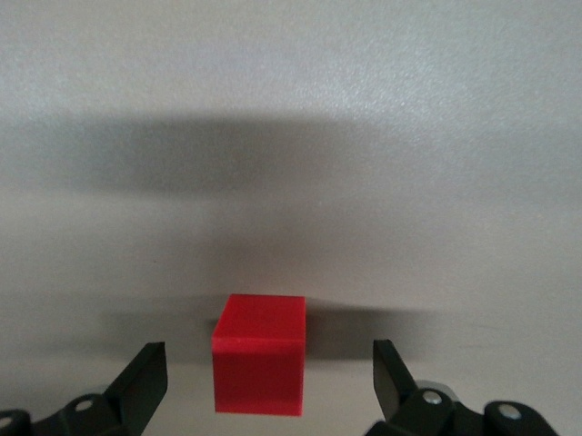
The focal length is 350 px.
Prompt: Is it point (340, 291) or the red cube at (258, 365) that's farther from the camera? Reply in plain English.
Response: Of point (340, 291) and the red cube at (258, 365), the more remote from the camera is point (340, 291).

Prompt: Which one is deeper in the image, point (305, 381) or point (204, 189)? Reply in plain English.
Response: Of the pair point (204, 189) and point (305, 381), the one farther out is point (305, 381).

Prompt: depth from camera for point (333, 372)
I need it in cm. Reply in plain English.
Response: Point (333, 372) has a depth from the camera of 17.0 centimeters.

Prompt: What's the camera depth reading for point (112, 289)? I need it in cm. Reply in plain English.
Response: Along the camera's viewing axis, point (112, 289) is 16.3 centimeters out.

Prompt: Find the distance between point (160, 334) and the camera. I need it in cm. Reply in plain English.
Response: Measured from the camera, point (160, 334) is 16.8 centimeters away.

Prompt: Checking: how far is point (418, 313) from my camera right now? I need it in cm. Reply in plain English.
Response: Point (418, 313) appears at a camera distance of 16.0 centimeters.

